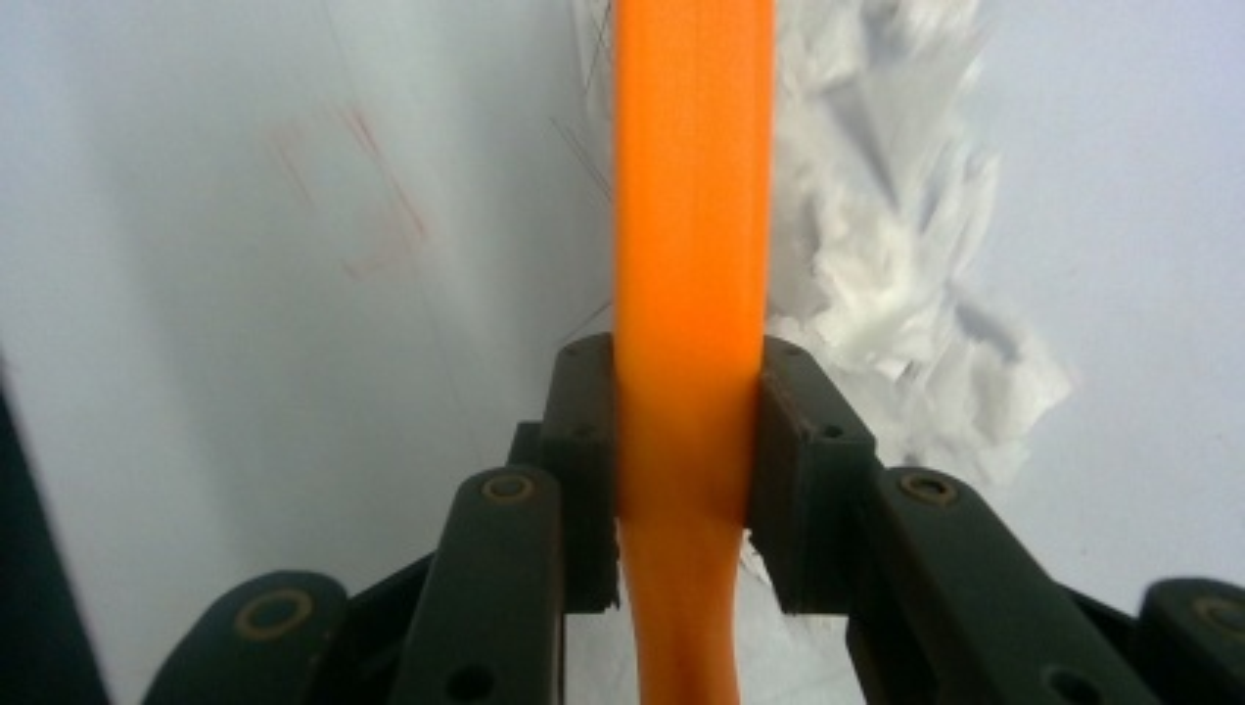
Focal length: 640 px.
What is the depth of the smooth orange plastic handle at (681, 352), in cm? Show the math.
Actual span ≈ 2.0 cm
Edge pixels: (618, 352), (759, 352)
Span in pixels = 759 − 618 = 141 px
Distance from the camera = focal length × actual span ÷ span in pixels = 640 × 2.0 ÷ 141 = 9.1 cm
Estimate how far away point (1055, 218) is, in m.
0.188
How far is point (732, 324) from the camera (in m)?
0.089
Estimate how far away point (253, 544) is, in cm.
16.8
